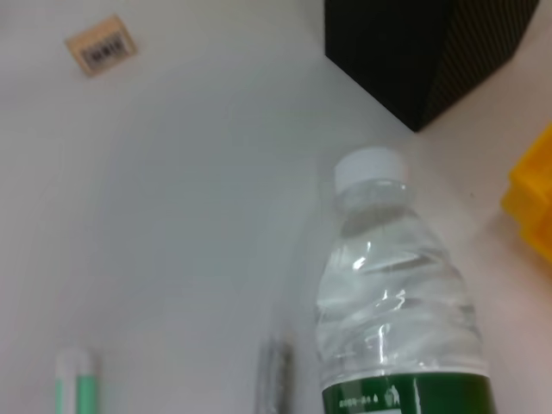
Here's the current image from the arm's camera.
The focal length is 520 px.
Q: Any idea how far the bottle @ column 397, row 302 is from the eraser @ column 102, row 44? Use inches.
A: 8.2
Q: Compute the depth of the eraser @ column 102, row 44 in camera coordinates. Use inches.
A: 11.0
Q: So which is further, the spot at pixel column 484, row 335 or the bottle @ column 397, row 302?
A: spot at pixel column 484, row 335
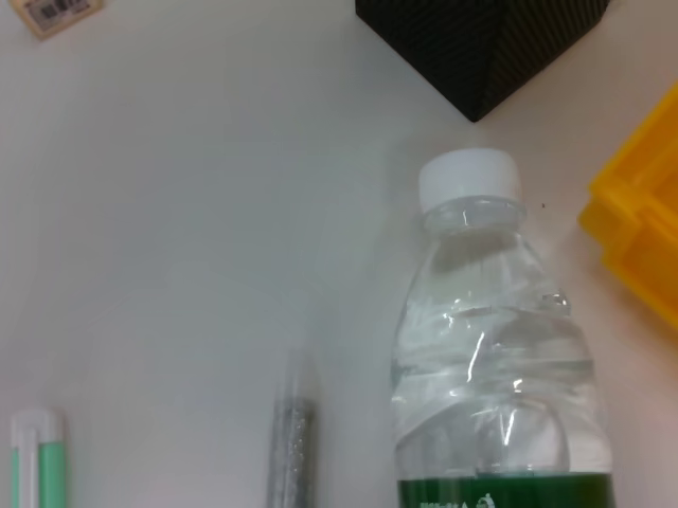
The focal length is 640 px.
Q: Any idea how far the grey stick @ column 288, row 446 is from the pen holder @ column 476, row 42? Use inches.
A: 5.7
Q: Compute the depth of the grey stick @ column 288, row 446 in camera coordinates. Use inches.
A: 8.2
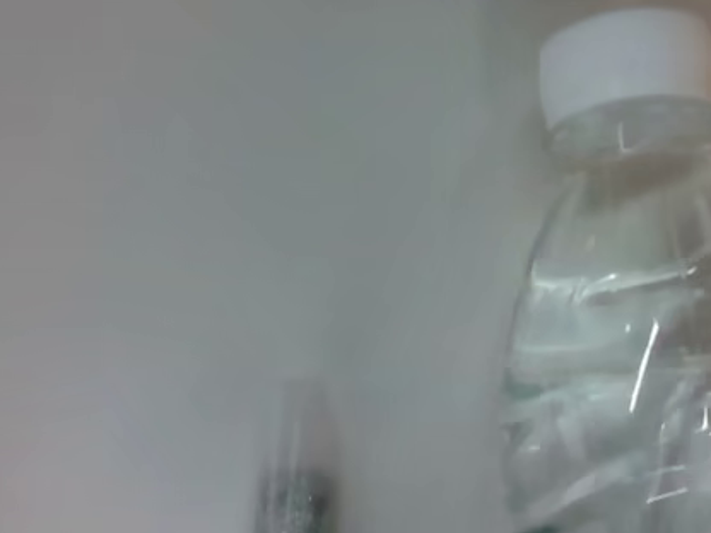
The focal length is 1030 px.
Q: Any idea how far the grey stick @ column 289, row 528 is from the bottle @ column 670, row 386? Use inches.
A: 3.0
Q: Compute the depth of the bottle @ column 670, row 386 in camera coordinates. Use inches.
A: 6.4
